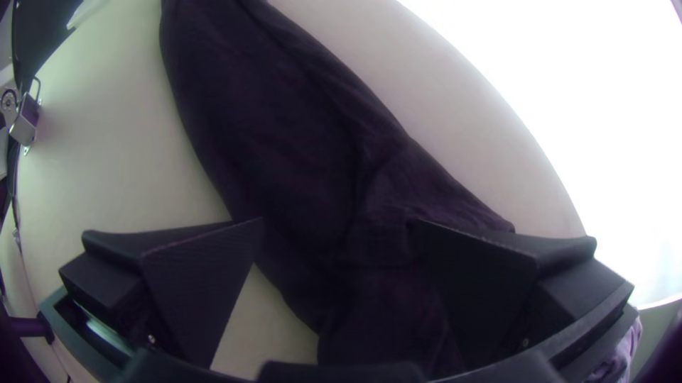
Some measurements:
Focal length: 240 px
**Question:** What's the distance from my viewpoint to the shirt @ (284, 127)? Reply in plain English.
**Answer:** About 19.4cm from the camera.

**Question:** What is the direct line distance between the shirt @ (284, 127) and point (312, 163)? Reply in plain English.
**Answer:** I'd say 3.9cm.

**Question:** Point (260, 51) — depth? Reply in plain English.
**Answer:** It's roughly 22.1cm from the lens.

